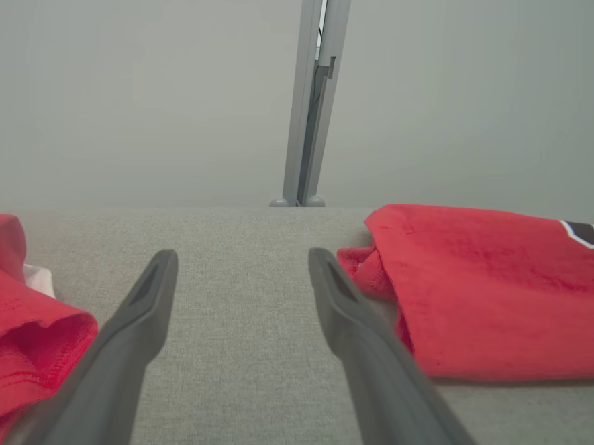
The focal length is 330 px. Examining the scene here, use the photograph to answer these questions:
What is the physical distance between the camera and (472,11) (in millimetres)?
569

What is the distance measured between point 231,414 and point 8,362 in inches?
4.33

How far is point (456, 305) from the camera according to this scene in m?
0.212

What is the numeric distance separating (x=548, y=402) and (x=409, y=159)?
1.813 feet

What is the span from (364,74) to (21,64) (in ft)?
1.871

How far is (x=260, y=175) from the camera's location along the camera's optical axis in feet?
2.144

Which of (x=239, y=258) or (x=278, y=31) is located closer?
(x=239, y=258)

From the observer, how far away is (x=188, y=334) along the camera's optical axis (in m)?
0.198

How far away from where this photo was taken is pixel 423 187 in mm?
729

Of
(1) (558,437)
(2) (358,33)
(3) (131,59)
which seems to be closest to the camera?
(1) (558,437)

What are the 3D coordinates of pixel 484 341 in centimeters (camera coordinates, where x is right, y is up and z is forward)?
(10.5, -6.7, 19.8)

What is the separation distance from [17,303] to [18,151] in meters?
0.580

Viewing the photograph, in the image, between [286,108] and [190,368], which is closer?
[190,368]

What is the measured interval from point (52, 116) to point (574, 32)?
907 mm

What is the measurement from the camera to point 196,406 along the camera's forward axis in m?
0.161

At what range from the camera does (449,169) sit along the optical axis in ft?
2.343

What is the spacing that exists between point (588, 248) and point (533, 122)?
547 mm

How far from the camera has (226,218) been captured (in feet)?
1.129

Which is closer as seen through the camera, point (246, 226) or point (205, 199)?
point (246, 226)

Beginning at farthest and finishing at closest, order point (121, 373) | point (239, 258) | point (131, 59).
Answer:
point (131, 59) > point (239, 258) > point (121, 373)

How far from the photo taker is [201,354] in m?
0.188

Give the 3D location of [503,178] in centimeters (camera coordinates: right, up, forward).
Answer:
(42.0, 9.0, 74.1)

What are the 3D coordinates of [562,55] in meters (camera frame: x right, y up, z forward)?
(0.457, 0.288, 0.627)
